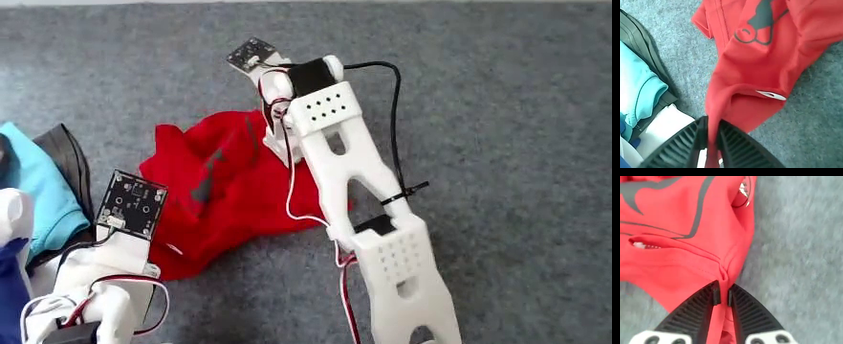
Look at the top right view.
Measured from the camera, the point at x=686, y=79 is 0.264 m away.
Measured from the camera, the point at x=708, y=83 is 0.255 m away.
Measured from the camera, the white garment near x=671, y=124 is 0.246 m away.
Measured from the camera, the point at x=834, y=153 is 0.208 m away.
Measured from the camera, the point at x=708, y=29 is 0.250 m away.
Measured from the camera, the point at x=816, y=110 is 0.219 m away.
